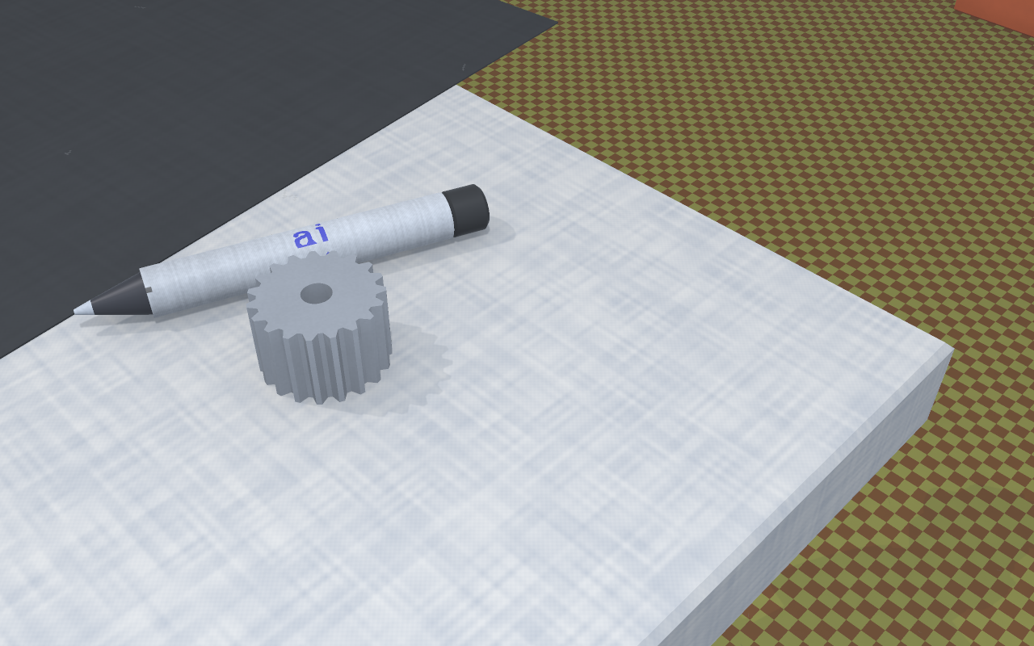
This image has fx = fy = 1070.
(1) Distance between the surface at 685,106 and the surface at 558,72 please
Solution: 24.1 cm.
(2) Work out how far the gear located at 321,326 is from the camera's viewpoint.
Solution: 23.1 cm.
(3) Report the point-to-point distance between the gear located at 321,326 and the marker located at 257,255.
Solution: 4.1 cm.
